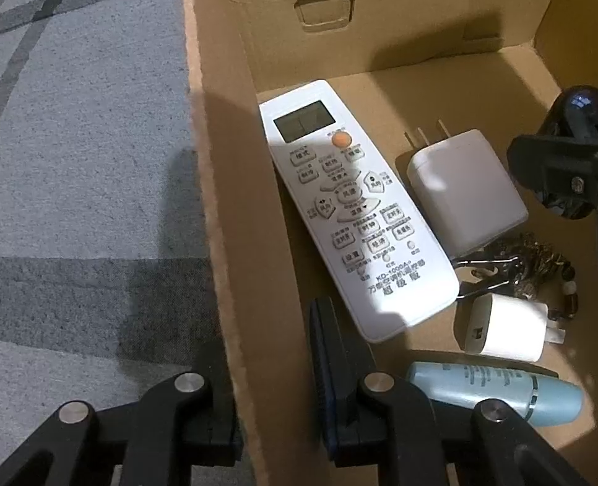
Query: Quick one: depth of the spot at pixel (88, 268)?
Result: Around 19 cm.
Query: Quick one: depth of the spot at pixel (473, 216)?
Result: Around 16 cm.
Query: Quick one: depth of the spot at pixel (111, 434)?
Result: Around 7 cm.
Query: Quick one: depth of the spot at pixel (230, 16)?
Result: Around 14 cm.
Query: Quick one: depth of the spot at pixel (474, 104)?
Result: Around 20 cm.
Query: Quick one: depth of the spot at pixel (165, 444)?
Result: Around 6 cm.
